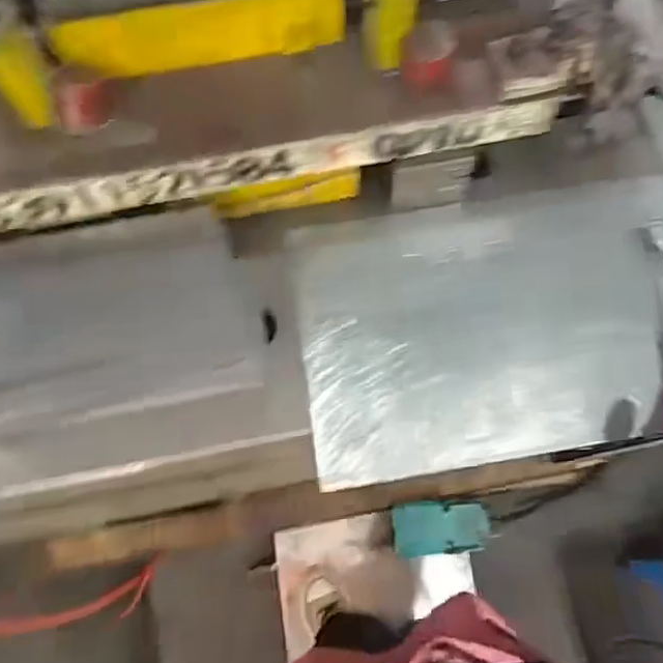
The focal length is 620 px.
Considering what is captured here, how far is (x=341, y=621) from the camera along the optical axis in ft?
3.801

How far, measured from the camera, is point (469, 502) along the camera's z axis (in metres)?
1.251

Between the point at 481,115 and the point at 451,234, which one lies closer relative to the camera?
the point at 481,115

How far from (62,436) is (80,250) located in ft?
0.616

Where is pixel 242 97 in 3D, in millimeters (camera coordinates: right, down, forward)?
(-78, -209, 547)

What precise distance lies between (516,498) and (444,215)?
34.61 inches

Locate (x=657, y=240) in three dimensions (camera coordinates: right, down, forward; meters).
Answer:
(0.324, -0.091, 0.600)

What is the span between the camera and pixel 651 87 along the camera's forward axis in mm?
647

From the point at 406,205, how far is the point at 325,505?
2.797 ft

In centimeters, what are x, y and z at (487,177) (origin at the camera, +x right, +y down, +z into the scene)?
(16.7, -16.4, 64.6)

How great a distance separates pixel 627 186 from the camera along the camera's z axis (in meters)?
0.619

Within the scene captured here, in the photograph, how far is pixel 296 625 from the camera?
1.243 m

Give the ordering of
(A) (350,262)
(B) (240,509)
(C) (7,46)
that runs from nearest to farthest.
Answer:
1. (C) (7,46)
2. (A) (350,262)
3. (B) (240,509)

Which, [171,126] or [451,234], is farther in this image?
[451,234]

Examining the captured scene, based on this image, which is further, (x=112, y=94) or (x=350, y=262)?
(x=350, y=262)

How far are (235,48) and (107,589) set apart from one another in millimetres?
1227

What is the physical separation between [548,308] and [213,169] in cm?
34.9

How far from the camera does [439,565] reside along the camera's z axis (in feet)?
4.231

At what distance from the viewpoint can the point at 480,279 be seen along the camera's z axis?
2.043 feet

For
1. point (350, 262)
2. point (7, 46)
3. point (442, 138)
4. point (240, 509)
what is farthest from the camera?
point (240, 509)

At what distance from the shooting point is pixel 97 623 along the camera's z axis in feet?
4.580

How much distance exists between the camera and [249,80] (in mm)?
539

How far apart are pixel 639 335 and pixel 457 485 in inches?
30.35
